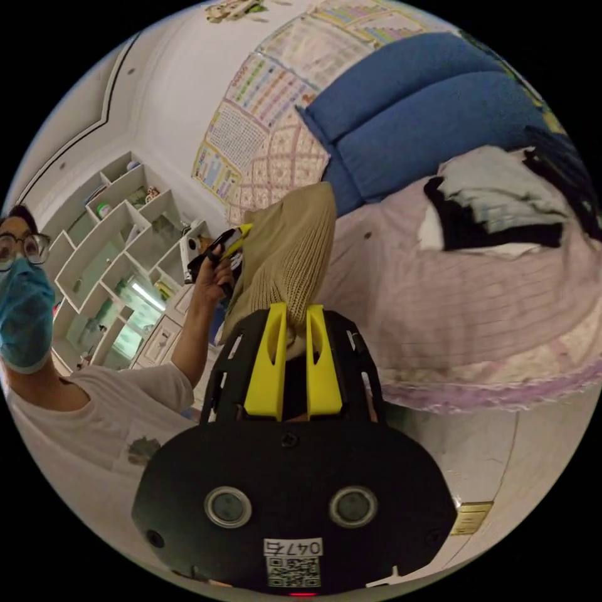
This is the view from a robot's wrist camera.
which one closer to camera, point (x=314, y=449) or point (x=343, y=387)?
point (x=314, y=449)

From this vantage point, how far off is point (x=298, y=428)?
about 1.9 in

How far does point (x=369, y=454) lie from the point of view of this shot?
about 1.6 in

Give me the range from the camera to point (x=242, y=434).
about 1.8 in

Looking at this photo, what's the depth of point (x=251, y=454)?
about 1.6 in

What's the as-the-crow-flies distance from point (x=251, y=454) to point (x=369, y=454)?
about 1.4 in

